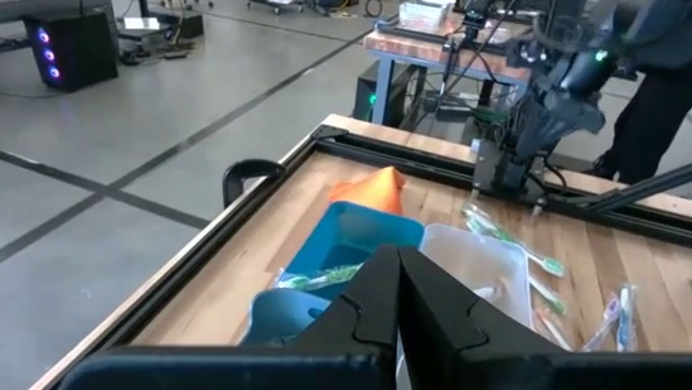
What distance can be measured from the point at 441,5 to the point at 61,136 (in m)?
2.288

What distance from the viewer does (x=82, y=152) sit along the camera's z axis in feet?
7.701

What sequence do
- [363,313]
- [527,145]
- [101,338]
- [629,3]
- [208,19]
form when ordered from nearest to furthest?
[363,313] < [629,3] < [101,338] < [527,145] < [208,19]

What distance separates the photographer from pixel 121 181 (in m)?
2.145

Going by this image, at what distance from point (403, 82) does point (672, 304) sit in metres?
1.880

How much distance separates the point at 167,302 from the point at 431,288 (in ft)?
1.492

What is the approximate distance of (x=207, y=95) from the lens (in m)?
3.177

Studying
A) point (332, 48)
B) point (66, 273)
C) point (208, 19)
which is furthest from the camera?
point (208, 19)

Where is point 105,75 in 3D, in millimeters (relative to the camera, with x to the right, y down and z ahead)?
(-1870, -931, 3213)

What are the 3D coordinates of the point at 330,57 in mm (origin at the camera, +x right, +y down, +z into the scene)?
(-156, -1447, 4318)

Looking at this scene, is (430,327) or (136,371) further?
(430,327)

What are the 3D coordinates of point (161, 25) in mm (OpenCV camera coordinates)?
(-1779, -1636, 3993)

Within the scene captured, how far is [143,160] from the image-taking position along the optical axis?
2.331 metres

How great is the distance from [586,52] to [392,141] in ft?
1.466

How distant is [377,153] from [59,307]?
53.50 inches

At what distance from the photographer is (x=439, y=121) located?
2782 mm

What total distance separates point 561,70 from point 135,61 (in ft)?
12.952

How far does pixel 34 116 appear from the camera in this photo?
8.612 ft

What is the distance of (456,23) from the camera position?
6.311 feet

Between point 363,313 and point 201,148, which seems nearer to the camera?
point 363,313

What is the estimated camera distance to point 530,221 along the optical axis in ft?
2.179

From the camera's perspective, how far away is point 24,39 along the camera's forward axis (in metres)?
2.930
